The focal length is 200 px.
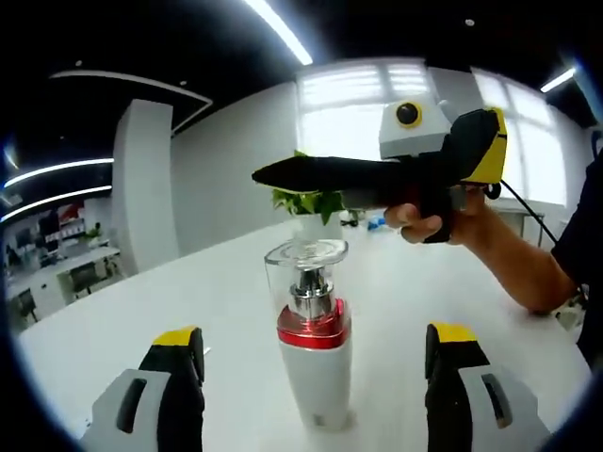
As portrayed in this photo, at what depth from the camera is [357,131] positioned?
2033 mm

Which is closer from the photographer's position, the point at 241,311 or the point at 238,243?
the point at 241,311

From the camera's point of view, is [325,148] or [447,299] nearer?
[447,299]

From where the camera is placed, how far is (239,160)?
2.517m

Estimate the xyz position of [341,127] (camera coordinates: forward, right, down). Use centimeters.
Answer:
(207.9, 35.7, -129.5)

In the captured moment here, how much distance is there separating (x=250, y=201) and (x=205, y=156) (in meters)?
1.196

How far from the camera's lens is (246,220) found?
8.676 ft

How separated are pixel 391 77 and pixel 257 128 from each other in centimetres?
189.3

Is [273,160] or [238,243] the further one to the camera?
[273,160]

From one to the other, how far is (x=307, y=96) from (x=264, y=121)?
0.666m

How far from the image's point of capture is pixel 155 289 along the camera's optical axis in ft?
1.420

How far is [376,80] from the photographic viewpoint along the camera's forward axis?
70.75 inches

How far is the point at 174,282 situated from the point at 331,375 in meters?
0.584

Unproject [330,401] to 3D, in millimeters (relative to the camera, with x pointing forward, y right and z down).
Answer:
(99, 13, 108)

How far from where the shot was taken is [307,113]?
215.8 centimetres

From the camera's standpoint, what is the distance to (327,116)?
2096 millimetres

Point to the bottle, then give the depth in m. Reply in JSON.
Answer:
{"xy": [316, 353], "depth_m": 0.088}

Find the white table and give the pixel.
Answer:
(141, 311)

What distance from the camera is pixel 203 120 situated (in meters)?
2.619

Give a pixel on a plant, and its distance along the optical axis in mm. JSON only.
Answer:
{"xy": [310, 201], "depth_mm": 649}
